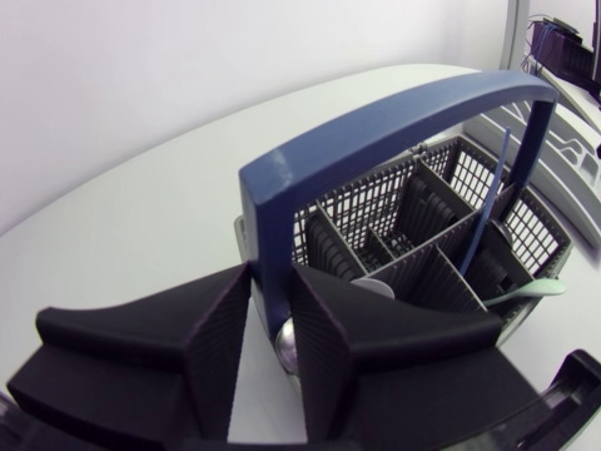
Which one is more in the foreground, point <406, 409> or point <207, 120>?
Point <406, 409>.

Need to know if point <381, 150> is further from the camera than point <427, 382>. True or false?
True.

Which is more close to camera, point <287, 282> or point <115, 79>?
Point <287, 282>.

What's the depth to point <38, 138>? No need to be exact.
Roughly 32 cm.

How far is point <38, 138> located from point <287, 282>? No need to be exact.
Roughly 53 cm.

